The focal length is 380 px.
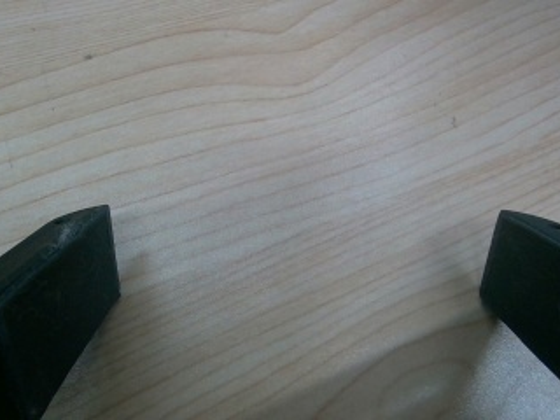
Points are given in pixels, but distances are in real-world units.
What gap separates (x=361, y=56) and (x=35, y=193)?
0.113 metres

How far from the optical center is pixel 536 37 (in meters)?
0.142

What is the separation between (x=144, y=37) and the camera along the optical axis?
0.436 ft

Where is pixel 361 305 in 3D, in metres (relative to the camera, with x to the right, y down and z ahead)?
(0.021, 0.024, 0.098)

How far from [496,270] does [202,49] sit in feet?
0.367

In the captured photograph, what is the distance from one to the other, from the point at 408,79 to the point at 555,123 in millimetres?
48

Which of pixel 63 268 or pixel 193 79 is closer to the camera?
pixel 63 268

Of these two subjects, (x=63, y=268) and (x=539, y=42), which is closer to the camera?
(x=63, y=268)

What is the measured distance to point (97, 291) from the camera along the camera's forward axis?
0.253ft

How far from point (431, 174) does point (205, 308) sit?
0.249ft

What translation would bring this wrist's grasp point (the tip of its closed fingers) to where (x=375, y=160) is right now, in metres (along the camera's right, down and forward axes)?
(0.024, -0.023, 0.002)

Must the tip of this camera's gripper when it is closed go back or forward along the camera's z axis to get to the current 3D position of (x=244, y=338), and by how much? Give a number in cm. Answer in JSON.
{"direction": "back", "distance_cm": 2.1}

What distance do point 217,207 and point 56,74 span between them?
0.075 meters

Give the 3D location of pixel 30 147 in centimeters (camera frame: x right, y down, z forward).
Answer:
(-7.6, -1.9, 11.2)

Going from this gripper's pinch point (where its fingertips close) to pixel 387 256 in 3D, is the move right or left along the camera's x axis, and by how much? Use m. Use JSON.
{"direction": "right", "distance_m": 0.024}

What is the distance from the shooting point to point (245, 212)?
10.7cm

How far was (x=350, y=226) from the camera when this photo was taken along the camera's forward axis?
107 mm

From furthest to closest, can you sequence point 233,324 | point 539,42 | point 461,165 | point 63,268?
point 539,42, point 461,165, point 233,324, point 63,268

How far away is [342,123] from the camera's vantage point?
12.1 centimetres

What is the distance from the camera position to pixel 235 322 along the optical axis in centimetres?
9.4

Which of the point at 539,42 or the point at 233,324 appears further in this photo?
the point at 539,42

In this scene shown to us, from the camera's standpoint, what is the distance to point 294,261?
0.102 metres

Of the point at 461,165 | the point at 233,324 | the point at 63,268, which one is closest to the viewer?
the point at 63,268

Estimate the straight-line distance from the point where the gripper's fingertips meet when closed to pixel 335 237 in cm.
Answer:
1.3

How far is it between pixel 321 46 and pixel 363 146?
43mm

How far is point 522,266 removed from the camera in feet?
0.240

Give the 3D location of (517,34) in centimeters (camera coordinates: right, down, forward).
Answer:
(8.7, -6.4, 14.2)
